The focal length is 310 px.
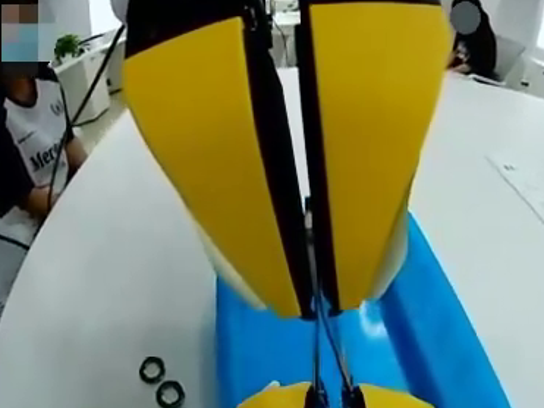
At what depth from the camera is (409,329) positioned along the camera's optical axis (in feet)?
0.550

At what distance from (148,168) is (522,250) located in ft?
1.374

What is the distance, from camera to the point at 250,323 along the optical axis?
0.188m

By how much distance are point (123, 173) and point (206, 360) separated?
0.275 meters

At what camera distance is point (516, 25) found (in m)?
2.615

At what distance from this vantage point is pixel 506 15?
100.58 inches

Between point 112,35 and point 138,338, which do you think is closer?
point 138,338

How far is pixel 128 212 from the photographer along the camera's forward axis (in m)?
0.298

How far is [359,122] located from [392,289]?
18.3 centimetres

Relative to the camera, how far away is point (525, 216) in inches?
9.86

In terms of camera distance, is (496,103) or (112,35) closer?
(496,103)

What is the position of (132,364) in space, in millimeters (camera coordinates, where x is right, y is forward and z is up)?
(-97, 171, -99)

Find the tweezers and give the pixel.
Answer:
(324,329)

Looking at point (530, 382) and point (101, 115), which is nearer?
point (530, 382)

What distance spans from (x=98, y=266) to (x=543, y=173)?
549 mm

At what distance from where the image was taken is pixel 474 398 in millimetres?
101

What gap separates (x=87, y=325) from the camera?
0.196 metres

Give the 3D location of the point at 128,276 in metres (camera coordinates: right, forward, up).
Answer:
(-0.120, 0.231, -0.054)
